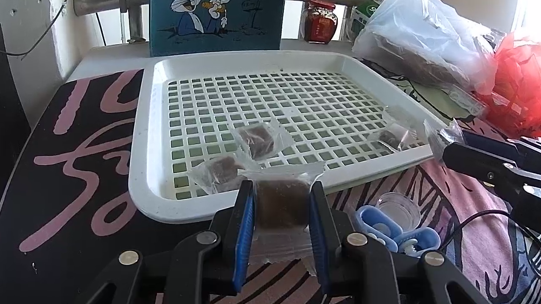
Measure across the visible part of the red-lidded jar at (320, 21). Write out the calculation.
Real size ~ 8.1 cm
Edges: (303, 19), (338, 23)
Size in pixels = sqrt((338 - 303)**2 + (23 - 19)**2) = 35 px
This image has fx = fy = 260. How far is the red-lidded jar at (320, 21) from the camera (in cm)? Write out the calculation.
Depth = focal length * real size / size in pixels = 260 * 8.1 / 35 = 60.2 cm
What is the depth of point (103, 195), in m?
0.167
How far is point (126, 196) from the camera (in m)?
0.172
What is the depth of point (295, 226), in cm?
11.4
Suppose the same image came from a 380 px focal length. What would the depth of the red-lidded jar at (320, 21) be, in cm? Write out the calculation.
Depth = focal length * real size / size in pixels = 380 * 8.1 / 35 = 87.9 cm
